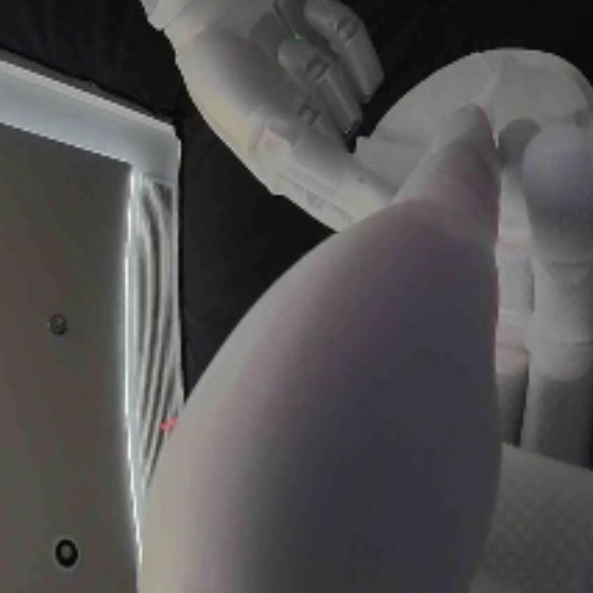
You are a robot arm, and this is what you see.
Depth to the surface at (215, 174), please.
4.1 feet
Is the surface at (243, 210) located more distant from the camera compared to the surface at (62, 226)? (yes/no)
No
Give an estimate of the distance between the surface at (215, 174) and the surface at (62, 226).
2.0 feet
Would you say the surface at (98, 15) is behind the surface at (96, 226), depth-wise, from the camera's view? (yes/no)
No
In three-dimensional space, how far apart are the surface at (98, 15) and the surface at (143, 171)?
1.7 feet
